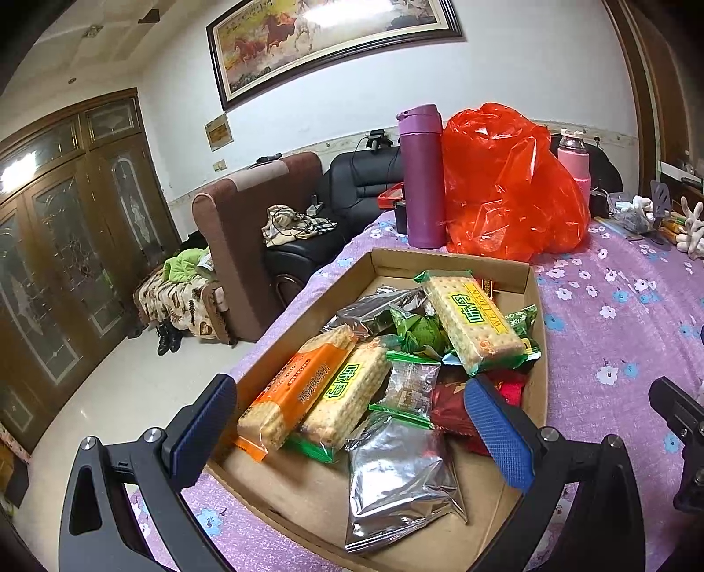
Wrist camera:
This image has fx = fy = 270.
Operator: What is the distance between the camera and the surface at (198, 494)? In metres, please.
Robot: about 0.14 meters
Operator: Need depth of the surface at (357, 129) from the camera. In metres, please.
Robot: about 1.58 meters
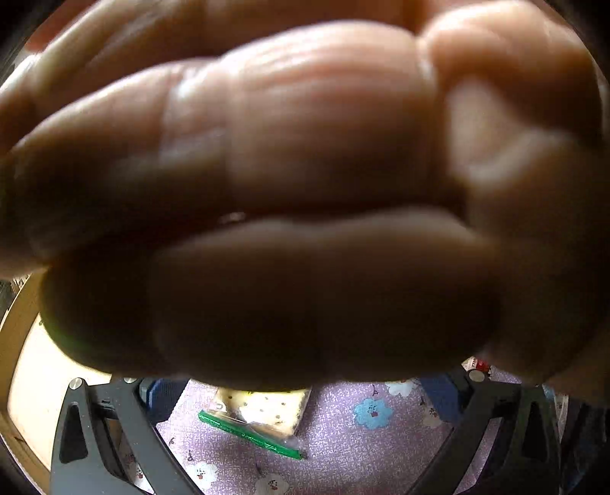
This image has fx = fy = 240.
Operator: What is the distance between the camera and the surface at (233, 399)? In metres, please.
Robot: about 0.11 meters
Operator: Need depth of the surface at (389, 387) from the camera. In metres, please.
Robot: about 0.13 meters
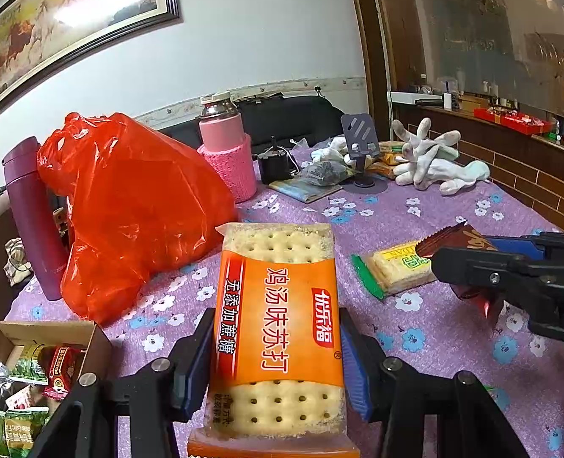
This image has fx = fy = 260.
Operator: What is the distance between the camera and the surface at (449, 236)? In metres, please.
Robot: about 0.13 meters
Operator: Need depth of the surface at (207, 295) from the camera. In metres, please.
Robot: about 0.25 meters
